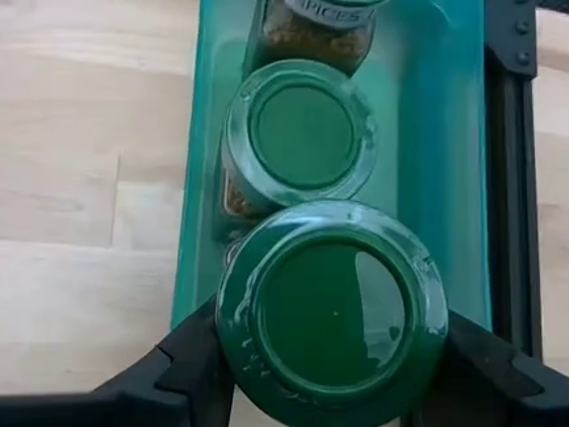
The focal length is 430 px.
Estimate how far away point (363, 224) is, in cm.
8.1
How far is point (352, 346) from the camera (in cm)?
7.7
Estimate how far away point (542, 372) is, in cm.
6.6
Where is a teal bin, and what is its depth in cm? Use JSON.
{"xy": [418, 78], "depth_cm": 23.9}
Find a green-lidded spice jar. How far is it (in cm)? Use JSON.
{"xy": [333, 314], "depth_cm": 7.8}
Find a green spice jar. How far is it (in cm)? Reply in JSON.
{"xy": [318, 30], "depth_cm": 14.5}
